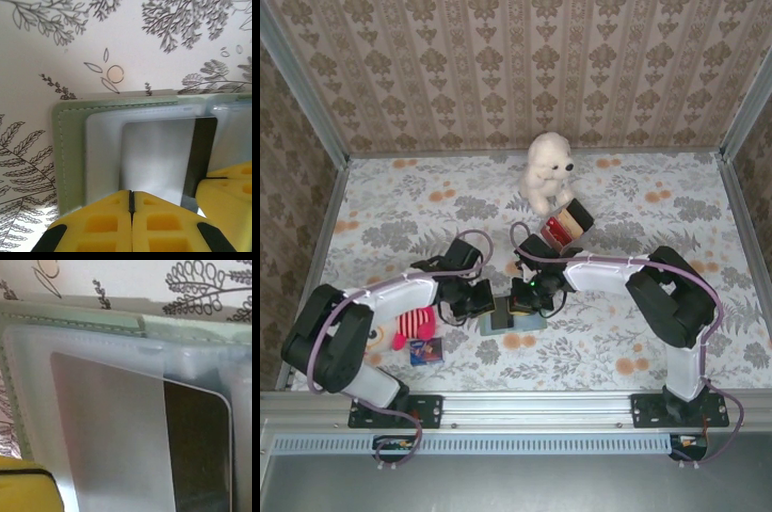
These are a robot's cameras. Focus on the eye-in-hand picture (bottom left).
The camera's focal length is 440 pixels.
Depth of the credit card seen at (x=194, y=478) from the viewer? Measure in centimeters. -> 9.0 cm.
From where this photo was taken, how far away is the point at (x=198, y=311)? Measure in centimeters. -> 8.2 cm.
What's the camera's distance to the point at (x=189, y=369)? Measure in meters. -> 0.083 m.
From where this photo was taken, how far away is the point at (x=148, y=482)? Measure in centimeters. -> 10.6 cm.
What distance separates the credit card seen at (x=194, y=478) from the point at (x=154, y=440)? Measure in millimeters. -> 14 mm.
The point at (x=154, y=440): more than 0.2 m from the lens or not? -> Nope.
